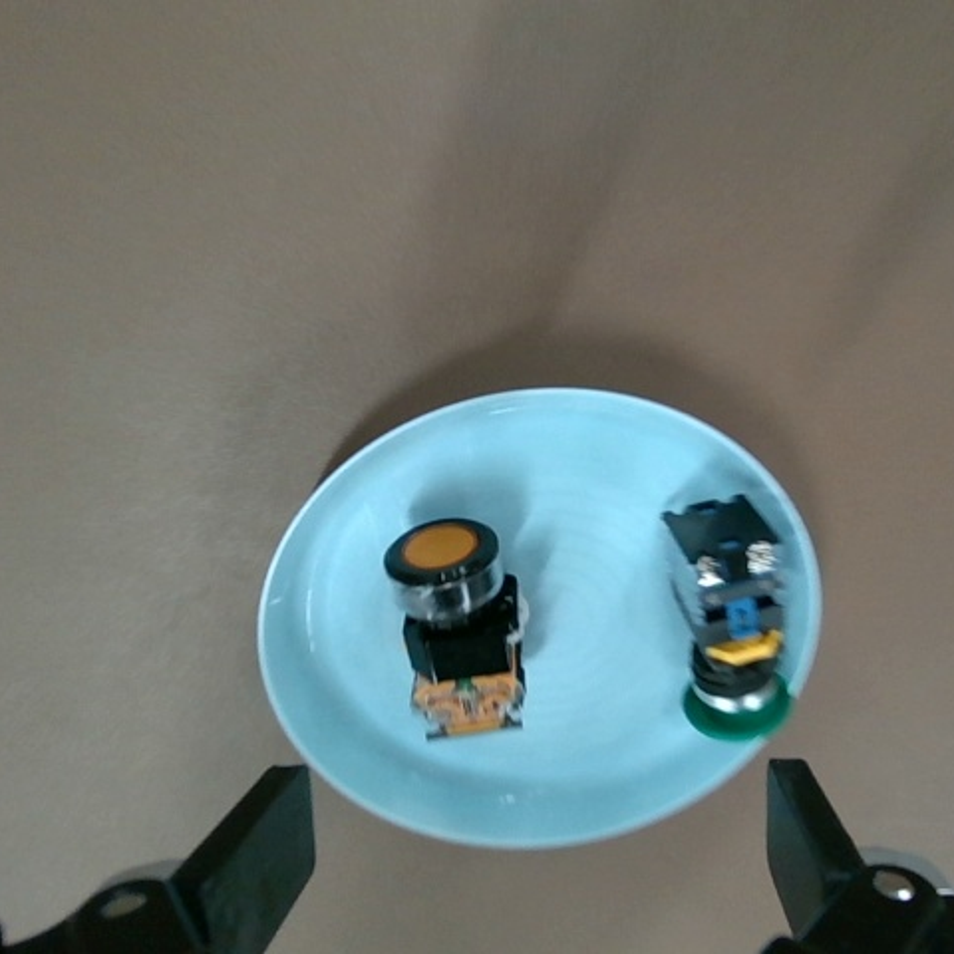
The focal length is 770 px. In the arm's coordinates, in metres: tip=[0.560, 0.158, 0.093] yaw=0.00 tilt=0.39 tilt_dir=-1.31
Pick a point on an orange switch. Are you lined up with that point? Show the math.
Orange switch: pixel (458, 627)
Spot straight below the gripper: (526, 530)
Error right in the image: about -0.023 m
Error up in the image: about -0.012 m
Image right, in the arm's axes = (cos(yaw), sin(yaw)) = (cos(0.00), sin(0.00)) = (1.000, 0.000)
Image up, in the arm's axes = (-sin(yaw), cos(yaw)) = (0.000, 1.000)
Move = error right * image right + error up * image up = -0.023 * (1.000, 0.000) + (-0.012) * (0.000, 1.000) = (-0.023, -0.012) m
Target = tip + move = (0.560, 0.158) + (-0.023, -0.012) = (0.537, 0.146) m
Distance to move = sqrt((-0.023)^2 + (-0.012)^2) = 0.026 m
Lined up (within 0.02 m)? 0.026 >= 0.02, so no
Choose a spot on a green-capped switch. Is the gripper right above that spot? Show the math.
Green-capped switch: pixel (732, 613)
Spot straight below the gripper: (526, 530)
Error right in the image: about 0.061 m
Error up in the image: about -0.013 m
Image right, in the arm's axes = (cos(yaw), sin(yaw)) = (cos(0.00), sin(0.00)) = (1.000, 0.000)
Image up, in the arm's axes = (-sin(yaw), cos(yaw)) = (0.000, 1.000)
Move = error right * image right + error up * image up = 0.061 * (1.000, 0.000) + (-0.013) * (0.000, 1.000) = (0.061, -0.013) m
Target = tip + move = (0.560, 0.158) + (0.061, -0.013) = (0.621, 0.145) m
Distance to move = sqrt(0.061^2 + (-0.013)^2) = 0.062 m
Lined up (within 0.02 m)? 0.062 >= 0.02, so no
